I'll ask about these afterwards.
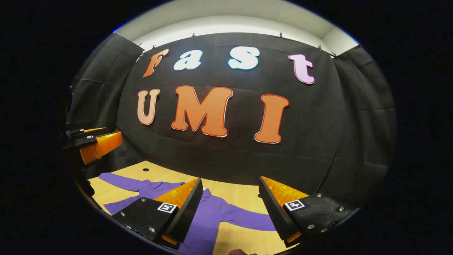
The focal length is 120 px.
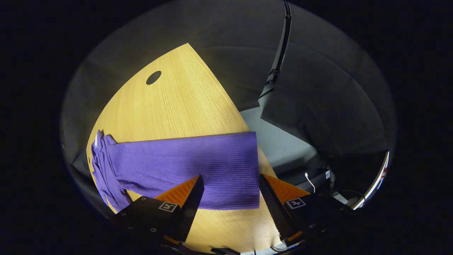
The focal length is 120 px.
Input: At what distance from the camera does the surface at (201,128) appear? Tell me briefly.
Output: 16.7 cm from the camera.
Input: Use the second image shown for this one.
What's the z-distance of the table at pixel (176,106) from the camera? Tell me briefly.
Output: Roughly 18.6 cm.
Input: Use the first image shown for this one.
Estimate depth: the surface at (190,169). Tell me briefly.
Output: 73.8 cm, roughly.
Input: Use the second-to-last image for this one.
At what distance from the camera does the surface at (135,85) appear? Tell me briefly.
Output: 58.9 cm, roughly.
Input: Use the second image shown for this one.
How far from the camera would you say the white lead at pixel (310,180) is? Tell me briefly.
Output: It's roughly 41.1 cm from the lens.
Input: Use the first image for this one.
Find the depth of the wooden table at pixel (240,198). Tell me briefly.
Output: The camera is 53.4 cm from the wooden table at pixel (240,198).
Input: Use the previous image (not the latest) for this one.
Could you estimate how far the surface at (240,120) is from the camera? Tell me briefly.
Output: Its depth is about 59.6 cm.
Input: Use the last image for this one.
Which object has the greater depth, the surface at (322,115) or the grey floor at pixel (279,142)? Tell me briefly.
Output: The grey floor at pixel (279,142), by depth.
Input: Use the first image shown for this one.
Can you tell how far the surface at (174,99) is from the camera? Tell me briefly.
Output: I'd say 62.0 cm.
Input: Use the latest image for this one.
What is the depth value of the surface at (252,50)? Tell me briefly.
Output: Its depth is about 32.9 cm.
